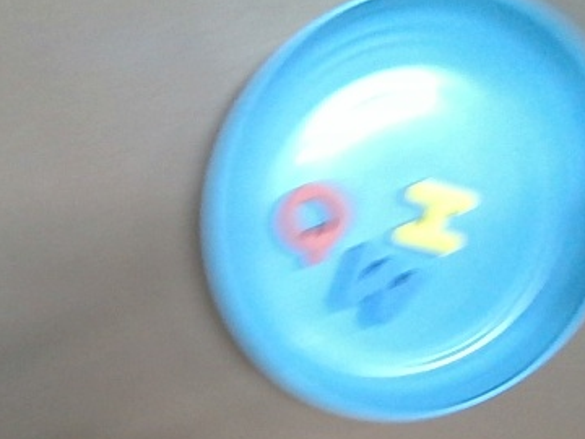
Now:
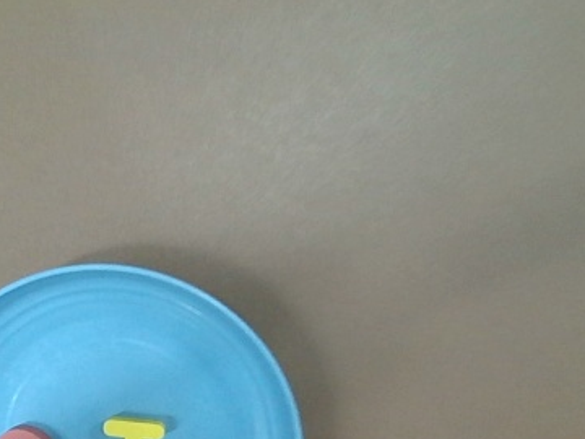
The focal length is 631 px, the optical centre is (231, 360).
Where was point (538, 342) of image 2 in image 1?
out of view
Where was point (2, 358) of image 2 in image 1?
[313, 99]
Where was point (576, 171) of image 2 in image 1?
out of view
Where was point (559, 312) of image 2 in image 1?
out of view
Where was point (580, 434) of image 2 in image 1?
out of view
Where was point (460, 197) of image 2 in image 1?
out of view
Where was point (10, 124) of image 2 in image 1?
out of view
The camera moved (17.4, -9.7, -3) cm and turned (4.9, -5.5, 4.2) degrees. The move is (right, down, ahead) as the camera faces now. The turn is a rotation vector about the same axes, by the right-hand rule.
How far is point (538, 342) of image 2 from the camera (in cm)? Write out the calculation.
Same point in image 1: out of view, so can't triangulate
Depth ≈ 33.1 cm
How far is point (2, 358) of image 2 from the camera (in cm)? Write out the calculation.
Same point in image 1: (313, 99)
Lens distortion: small
Without the rotation = (313, 99) rotated by (-4.9, 5.5, -4.2) degrees = (355, 149)
Shift in x = 355 − 2 = 353 px
Pixels from centre = 355 − 231 = 124 px
Depth = (focal length × move right − pixels from centre × move ahead) ÷ shift = (631 × 17.4 − 124 × (-3)) ÷ 353 = (10979.4 − (-372)) ÷ 353 = 11351.4 ÷ 353 = 32.2 cm
